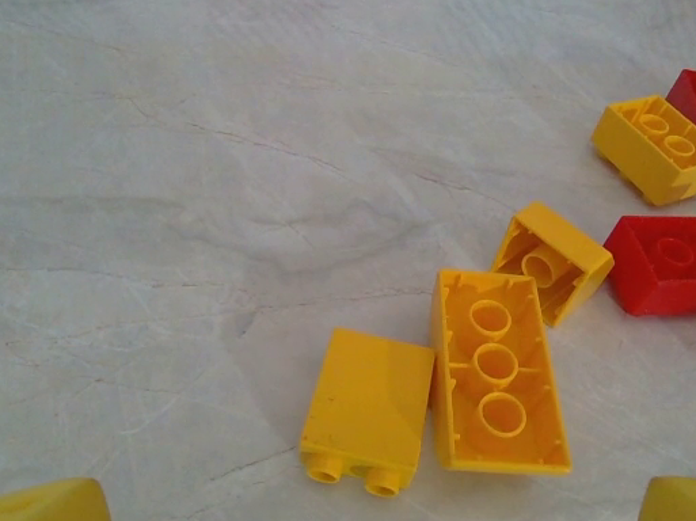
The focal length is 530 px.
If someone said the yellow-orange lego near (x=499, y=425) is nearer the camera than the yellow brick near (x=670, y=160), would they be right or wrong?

Right

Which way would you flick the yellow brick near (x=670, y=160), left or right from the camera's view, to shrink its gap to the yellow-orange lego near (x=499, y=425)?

Left

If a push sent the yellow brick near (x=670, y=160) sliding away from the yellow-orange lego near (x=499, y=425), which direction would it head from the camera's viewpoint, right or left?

Right

